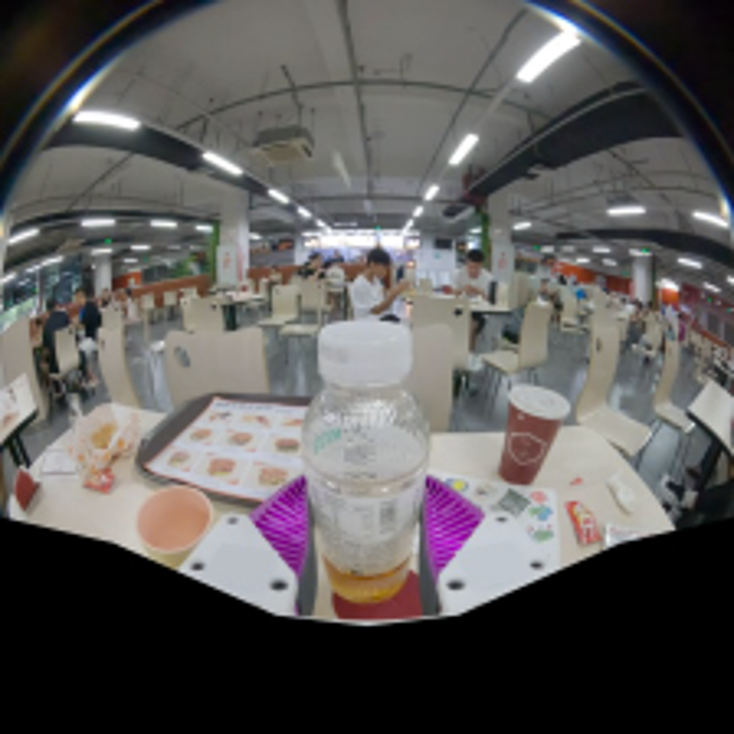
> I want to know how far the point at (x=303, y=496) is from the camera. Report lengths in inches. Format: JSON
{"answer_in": 4.6}
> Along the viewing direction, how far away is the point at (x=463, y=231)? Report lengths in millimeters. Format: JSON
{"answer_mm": 7277}
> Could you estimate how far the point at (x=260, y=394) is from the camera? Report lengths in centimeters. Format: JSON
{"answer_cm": 58.3}
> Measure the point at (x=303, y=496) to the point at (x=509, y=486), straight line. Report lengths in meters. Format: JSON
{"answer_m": 0.334}
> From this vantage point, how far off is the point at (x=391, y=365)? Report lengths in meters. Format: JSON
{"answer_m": 0.092}
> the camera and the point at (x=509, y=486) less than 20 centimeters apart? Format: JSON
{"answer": false}
